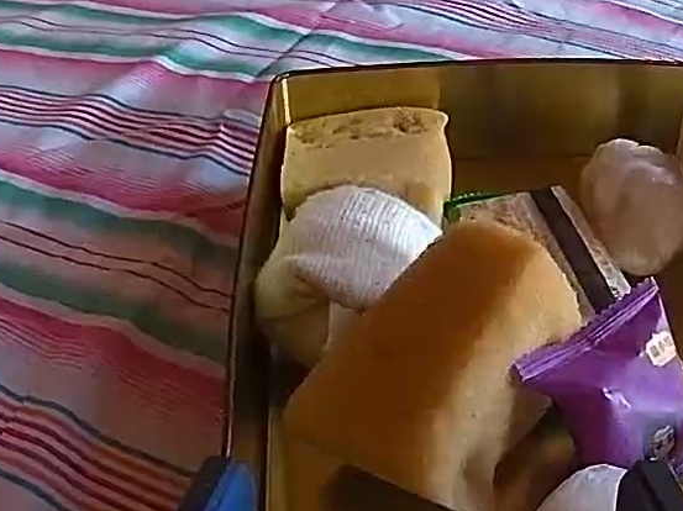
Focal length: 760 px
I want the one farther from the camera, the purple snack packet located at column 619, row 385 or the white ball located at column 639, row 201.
white ball

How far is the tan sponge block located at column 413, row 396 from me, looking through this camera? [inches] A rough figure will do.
7

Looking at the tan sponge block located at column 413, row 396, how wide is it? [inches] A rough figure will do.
2

